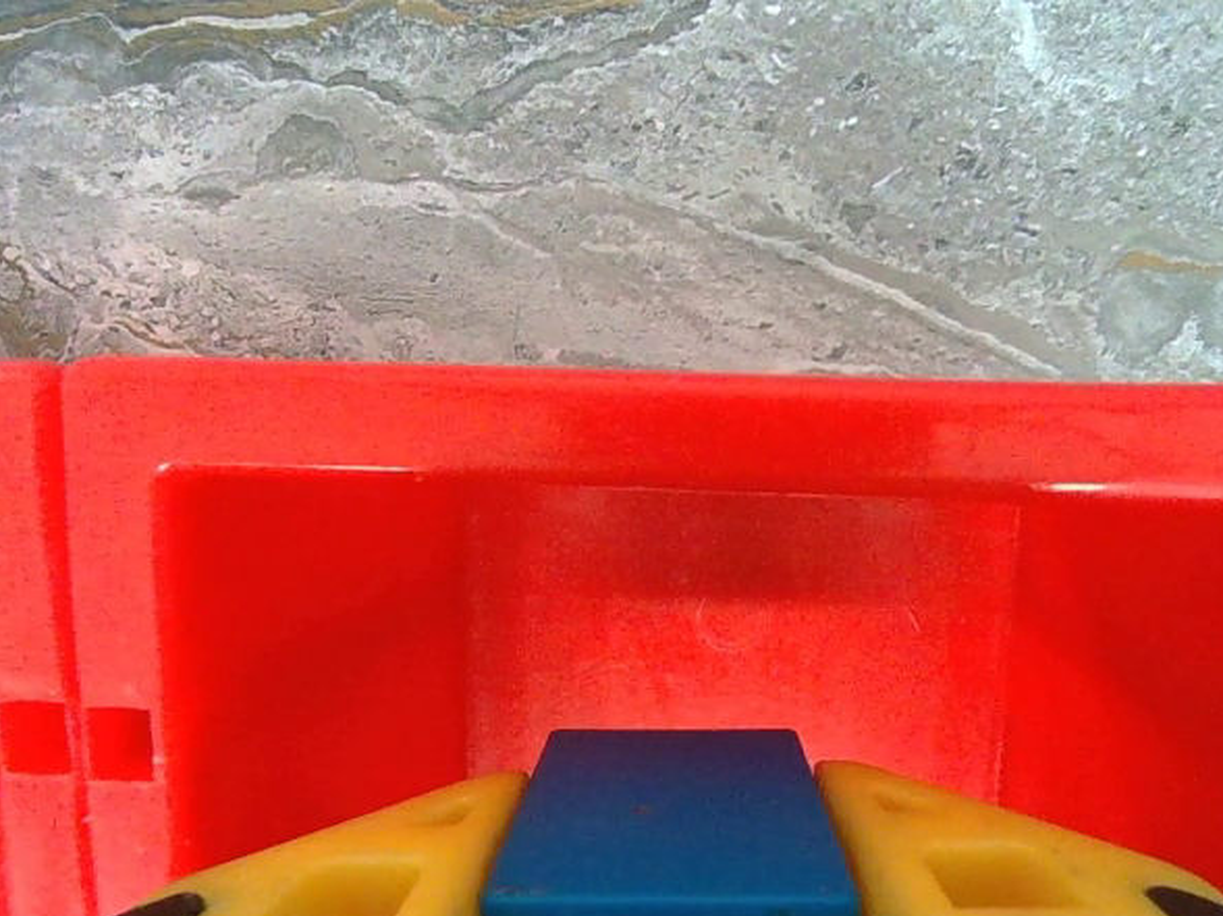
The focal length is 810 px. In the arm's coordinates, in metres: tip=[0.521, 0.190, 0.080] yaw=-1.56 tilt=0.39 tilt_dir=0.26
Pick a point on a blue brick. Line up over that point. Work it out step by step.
Blue brick: pixel (673, 842)
Spot straight below the gripper: (674, 806)
Error right in the image ≈ 0.001 m
Error up in the image ≈ 0.005 m, ignoring height (the point only appears below the landing spot because of the viewpoint)
Image right, in the arm's axes = (cos(yaw), sin(yaw)) = (cos(-1.56), sin(-1.56)) = (0.011, -1.000)
Image up, in the arm's axes = (-sin(yaw), cos(yaw)) = (1.000, 0.011)
Move = error right × image right + error up × image up = 0.001 × (0.011, -1.000) + 0.005 × (1.000, 0.011) = (0.005, -0.001) m
Target = tip + move = (0.521, 0.190) + (0.005, -0.001) = (0.526, 0.189) m
Distance to move = √(0.005² + (-0.001)²) = 0.005 m
Already lined up (within 0.02 m)? 0.005 < 0.02, so yes
